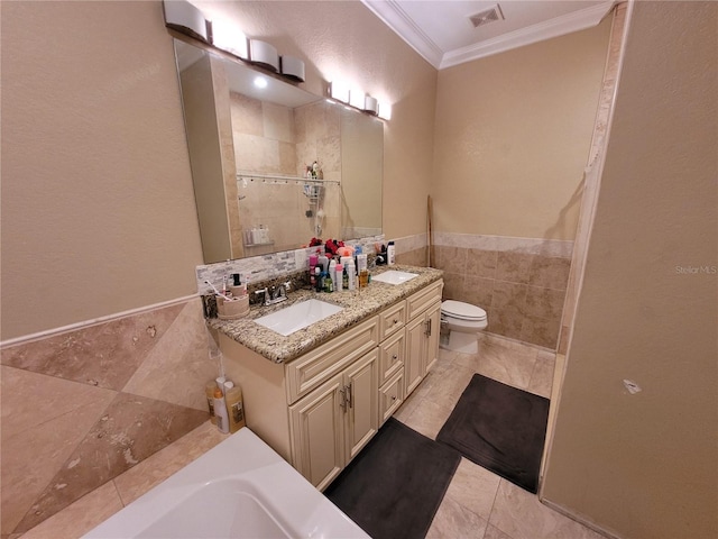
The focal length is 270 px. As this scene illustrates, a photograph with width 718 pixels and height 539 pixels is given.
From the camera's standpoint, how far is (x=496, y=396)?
197cm

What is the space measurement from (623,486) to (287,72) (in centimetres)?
230

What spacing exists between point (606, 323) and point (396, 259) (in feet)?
5.22

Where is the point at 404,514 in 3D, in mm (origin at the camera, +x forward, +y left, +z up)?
(1230, -204, -1100)

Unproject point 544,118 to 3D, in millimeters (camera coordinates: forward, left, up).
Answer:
(2188, -1481, 1204)

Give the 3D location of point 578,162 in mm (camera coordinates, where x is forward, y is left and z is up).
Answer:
(2115, -1692, 827)

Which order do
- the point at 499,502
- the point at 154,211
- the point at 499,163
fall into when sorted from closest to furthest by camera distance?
1. the point at 154,211
2. the point at 499,502
3. the point at 499,163

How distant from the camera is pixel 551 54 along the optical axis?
6.88ft

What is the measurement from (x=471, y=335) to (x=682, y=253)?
5.74ft

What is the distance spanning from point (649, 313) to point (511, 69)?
2.26 metres

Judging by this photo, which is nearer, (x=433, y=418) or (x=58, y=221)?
(x=58, y=221)

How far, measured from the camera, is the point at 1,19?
27.9 inches

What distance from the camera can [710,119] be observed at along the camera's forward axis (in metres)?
0.76

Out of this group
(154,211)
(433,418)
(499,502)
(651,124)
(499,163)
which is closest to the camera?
(651,124)

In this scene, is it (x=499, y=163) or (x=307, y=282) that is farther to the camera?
(x=499, y=163)

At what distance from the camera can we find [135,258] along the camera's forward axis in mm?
993

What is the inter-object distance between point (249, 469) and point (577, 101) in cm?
304

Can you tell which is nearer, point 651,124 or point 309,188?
point 651,124

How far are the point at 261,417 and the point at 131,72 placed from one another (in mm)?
1347

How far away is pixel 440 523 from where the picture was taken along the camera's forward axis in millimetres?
1193

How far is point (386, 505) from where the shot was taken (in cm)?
126

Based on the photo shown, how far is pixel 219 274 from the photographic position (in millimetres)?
1241

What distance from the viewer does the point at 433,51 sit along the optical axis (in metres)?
2.35
